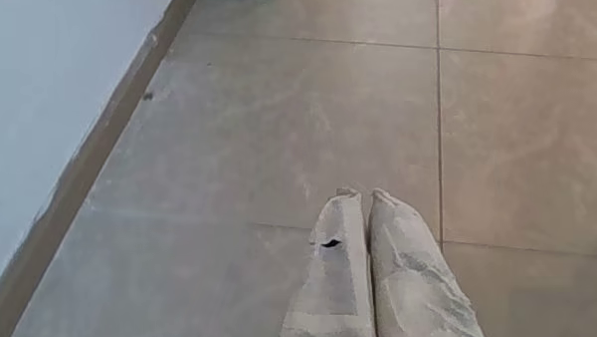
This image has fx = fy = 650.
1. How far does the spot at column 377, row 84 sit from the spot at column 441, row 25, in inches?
roughly 12.1 in
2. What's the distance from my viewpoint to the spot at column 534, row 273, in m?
roughly 0.986 m
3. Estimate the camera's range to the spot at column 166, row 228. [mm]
roughly 1069 mm
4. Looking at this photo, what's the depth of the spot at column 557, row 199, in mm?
roughly 1116 mm
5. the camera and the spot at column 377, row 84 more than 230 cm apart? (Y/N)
N
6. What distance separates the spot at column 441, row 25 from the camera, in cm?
roughly 160.0 cm
